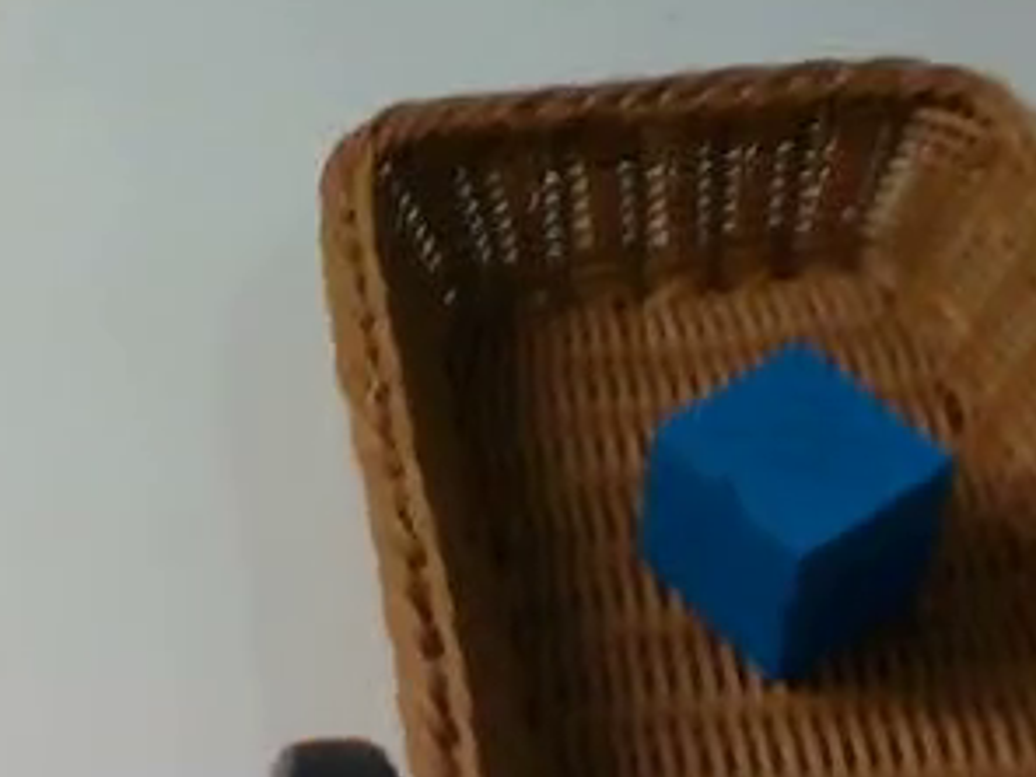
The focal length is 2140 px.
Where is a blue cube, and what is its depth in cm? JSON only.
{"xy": [792, 519], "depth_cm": 48.7}
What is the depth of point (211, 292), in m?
0.643
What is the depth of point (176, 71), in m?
0.723
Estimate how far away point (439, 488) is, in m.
0.520
